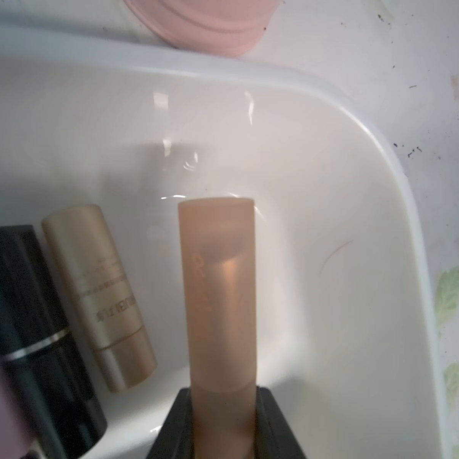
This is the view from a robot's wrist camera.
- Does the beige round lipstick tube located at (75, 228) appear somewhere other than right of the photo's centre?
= yes
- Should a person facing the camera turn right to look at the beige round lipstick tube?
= yes
